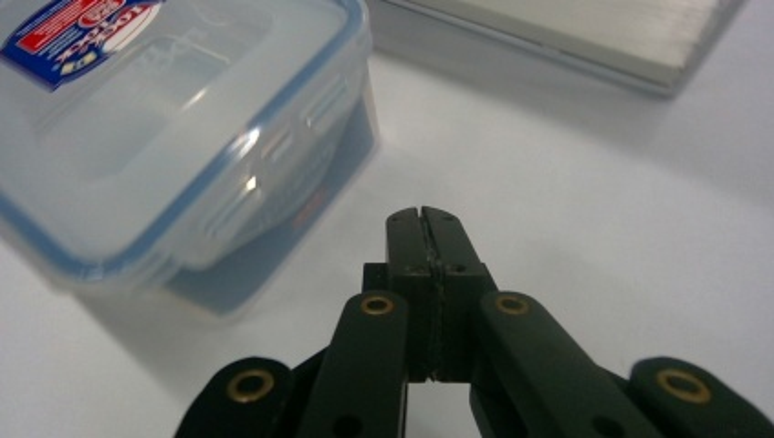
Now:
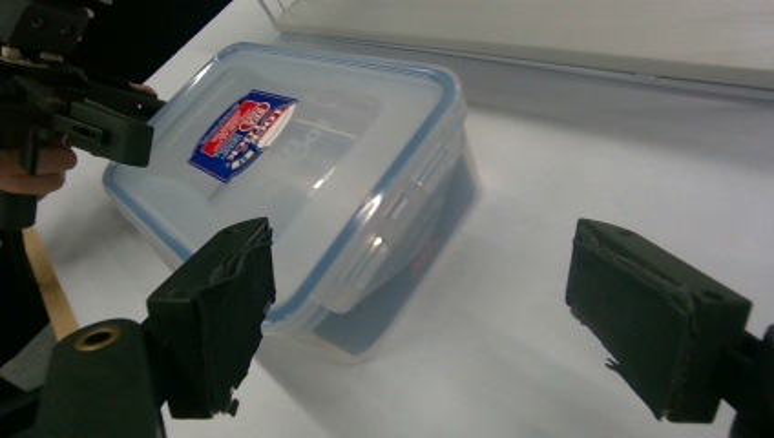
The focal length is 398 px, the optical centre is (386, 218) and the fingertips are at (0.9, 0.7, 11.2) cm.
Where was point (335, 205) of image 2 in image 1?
[201, 134]
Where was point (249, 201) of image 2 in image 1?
[84, 118]
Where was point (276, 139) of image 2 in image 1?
[130, 44]
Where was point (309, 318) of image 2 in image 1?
[155, 271]
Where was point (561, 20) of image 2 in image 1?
out of view
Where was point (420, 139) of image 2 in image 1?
[314, 68]
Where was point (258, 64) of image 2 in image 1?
out of view
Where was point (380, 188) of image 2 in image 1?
[260, 121]
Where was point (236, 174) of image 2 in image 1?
[67, 81]
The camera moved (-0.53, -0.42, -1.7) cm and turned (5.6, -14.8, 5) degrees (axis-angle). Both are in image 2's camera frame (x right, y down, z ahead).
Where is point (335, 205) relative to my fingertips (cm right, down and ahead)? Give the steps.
Match in image 1: (201, 134)
Lens distortion: small
Without the rotation = (201, 134) rotated by (-5.6, 14.8, -5) degrees = (312, 190)
Shift in x = 312 - 335 = -23 px
Pixels from centre = 312 - 386 = -74 px
Depth = (focal length × move right - pixels from centre × move ahead) / shift = (398 × (-0.53) - (-74) × (-1.7)) / (-23) = (-210.94 - 125.8) / (-23) = -336.74 / (-23) = 14.6 cm
Right of the camera = (x - centre x) × depth / focal length = (335 - 386) × 14.6 / 398 = -1.9 cm
Down from the camera = (y - centre y) × depth / focal length = (205 - 218) × 14.6 / 398 = -0.5 cm
From the fingertips = (right, down, depth) - fingertips = (-1.9, -0.5, 14.6) - (0.9, 0.7, 11.2) = (-2.8, -1.2, 3.4) cm
Would closing now pinch that exact spot? no
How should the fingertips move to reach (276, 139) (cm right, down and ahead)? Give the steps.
Match in image 1: (130, 44)
Lens distortion: small
Without the rotation = (130, 44) rotated by (-5.6, 14.8, -5) degrees = (252, 121)
Shift in x = 252 - 276 = -24 px
Pixels from centre = 252 - 386 = -134 px
Depth = (focal length × move right - pixels from centre × move ahead) / shift = (398 × (-0.53) - (-134) × (-1.7)) / (-24) = (-210.94 - 227.8) / (-24) = -438.74 / (-24) = 18.3 cm
Right of the camera = (x - centre x) × depth / focal length = (276 - 386) × 18.3 / 398 = -5.1 cm
Down from the camera = (y - centre y) × depth / focal length = (139 - 218) × 18.3 / 398 = -3.6 cm
From the fingertips = (right, down, depth) - fingertips = (-5.1, -3.6, 18.3) - (0.9, 0.7, 11.2) = (-6.0, -4.3, 7.1) cm
Would closing now pinch that exact spot? no
